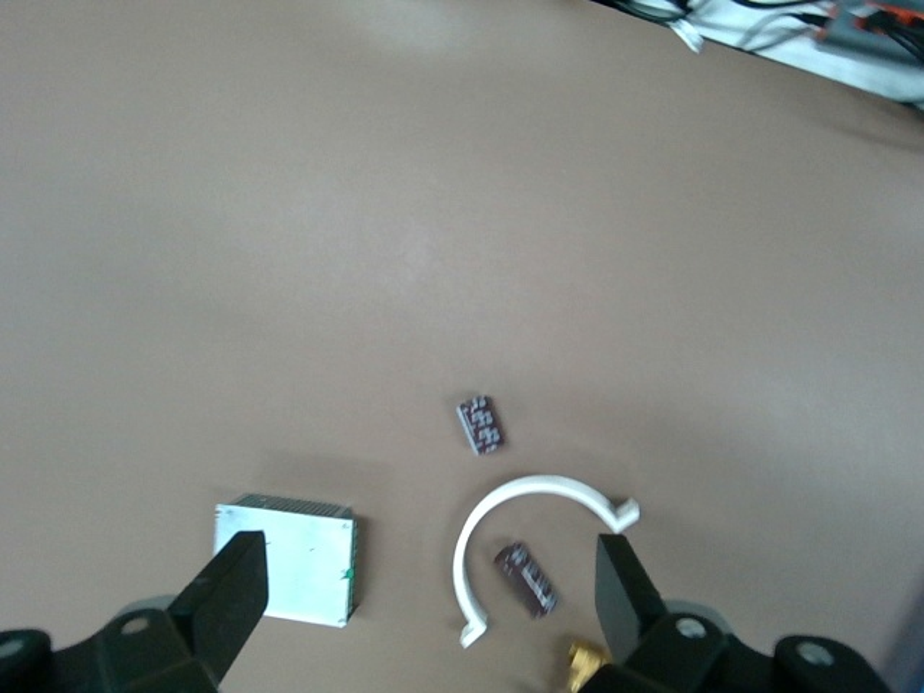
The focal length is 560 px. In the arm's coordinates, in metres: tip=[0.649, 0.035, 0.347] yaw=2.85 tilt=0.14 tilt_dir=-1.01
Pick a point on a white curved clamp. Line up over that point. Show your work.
White curved clamp: at (621, 519)
Going straight down, the gripper lands at: (497, 424)
Error right in the picture ~ 0.106 m
Error up in the picture ~ -0.083 m
Picture right, in the arm's axes = (cos(yaw), sin(yaw)) = (cos(2.85), sin(2.85)) = (-0.958, 0.287)
Picture up, in the arm's axes = (-sin(yaw), cos(yaw)) = (-0.287, -0.958)
Move = error right * picture right + error up * picture up = 0.106 * (-0.958, 0.287) + (-0.083) * (-0.287, -0.958) = (-0.078, 0.110) m
New position = tip + move = (0.649, 0.035) + (-0.078, 0.110) = (0.571, 0.145) m
Length of the move = sqrt((-0.078)**2 + 0.110**2) = 0.135 m
Lined up before moving (within 0.02 m)? 0.135 >= 0.02, so no
